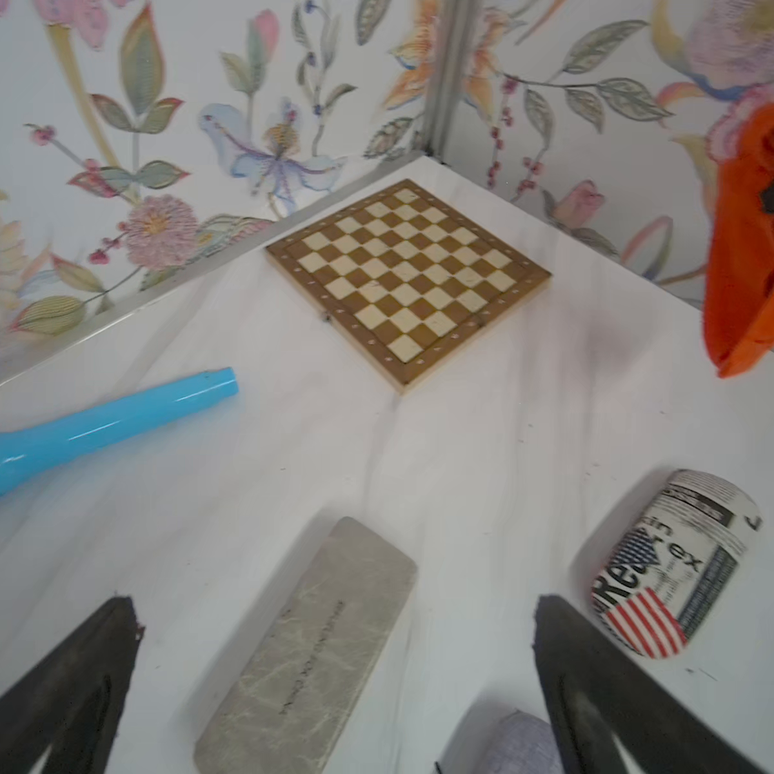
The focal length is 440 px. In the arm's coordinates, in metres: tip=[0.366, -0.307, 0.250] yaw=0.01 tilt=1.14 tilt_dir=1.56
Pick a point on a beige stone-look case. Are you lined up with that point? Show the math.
Beige stone-look case: pixel (313, 657)
Going straight down, the gripper lands at: (328, 698)
Offset right in the picture: about -0.009 m
Offset up in the picture: about 0.019 m
Picture right, in the arm's axes = (cos(yaw), sin(yaw)) = (cos(0.01), sin(0.01)) = (1.000, 0.010)
Picture up, in the arm's axes = (-sin(yaw), cos(yaw)) = (-0.010, 1.000)
Move = offset right * picture right + offset up * picture up = -0.009 * (1.000, 0.010) + 0.019 * (-0.010, 1.000) = (-0.009, 0.019) m
New position = tip + move = (0.366, -0.307) + (-0.009, 0.019) = (0.357, -0.288) m
Length of the move = sqrt((-0.009)^2 + 0.019^2) = 0.021 m
Lined up (within 0.02 m)? 0.021 >= 0.02, so no
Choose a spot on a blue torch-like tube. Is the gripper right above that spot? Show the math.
Blue torch-like tube: pixel (79, 435)
Going straight down, the gripper lands at: (328, 698)
Offset right in the picture: about -0.200 m
Offset up in the picture: about 0.163 m
Picture right, in the arm's axes = (cos(yaw), sin(yaw)) = (cos(0.01), sin(0.01)) = (1.000, 0.010)
Picture up, in the arm's axes = (-sin(yaw), cos(yaw)) = (-0.010, 1.000)
Move = offset right * picture right + offset up * picture up = -0.200 * (1.000, 0.010) + 0.163 * (-0.010, 1.000) = (-0.202, 0.161) m
New position = tip + move = (0.366, -0.307) + (-0.202, 0.161) = (0.164, -0.146) m
Length of the move = sqrt((-0.202)^2 + 0.161^2) = 0.258 m
Lined up (within 0.02 m)? 0.258 >= 0.02, so no
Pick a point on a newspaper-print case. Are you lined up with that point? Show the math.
Newspaper-print case: pixel (675, 562)
Going straight down, the gripper lands at: (328, 698)
Offset right in the picture: about 0.244 m
Offset up in the picture: about 0.072 m
Picture right, in the arm's axes = (cos(yaw), sin(yaw)) = (cos(0.01), sin(0.01)) = (1.000, 0.010)
Picture up, in the arm's axes = (-sin(yaw), cos(yaw)) = (-0.010, 1.000)
Move = offset right * picture right + offset up * picture up = 0.244 * (1.000, 0.010) + 0.072 * (-0.010, 1.000) = (0.243, 0.074) m
New position = tip + move = (0.366, -0.307) + (0.243, 0.074) = (0.609, -0.233) m
Length of the move = sqrt(0.243^2 + 0.074^2) = 0.254 m
Lined up (within 0.02 m)? 0.254 >= 0.02, so no
